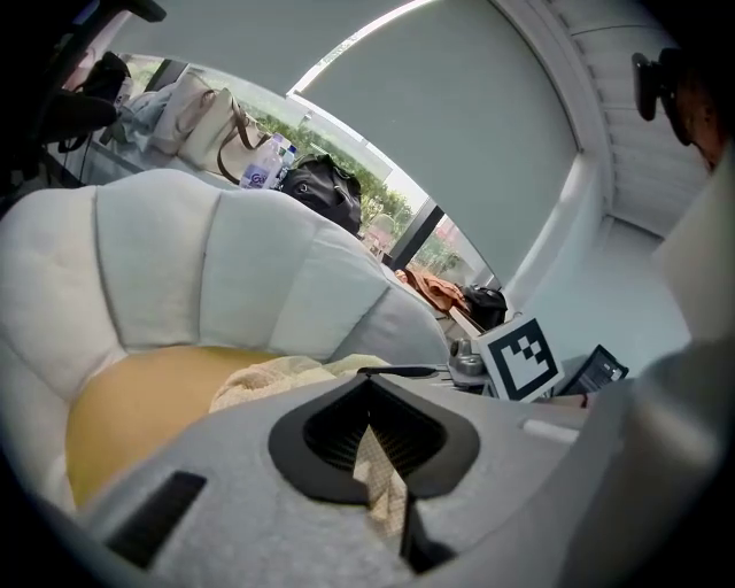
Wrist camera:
* **lens-to-spot at (x=206, y=253) distance:** 255 millimeters
* **the spot at (x=411, y=320) ↔ the spot at (x=206, y=253) distance:** 454 millimeters
* **the spot at (x=284, y=145) range from camera:** 444 millimeters
* **the spot at (x=510, y=364) distance to camera:** 101 millimeters
* **the spot at (x=411, y=320) distance from lens:** 394 millimeters
* **the spot at (x=363, y=342) depth estimate:** 355 millimeters
* **sensor-to-spot at (x=519, y=293) distance:** 1085 millimeters
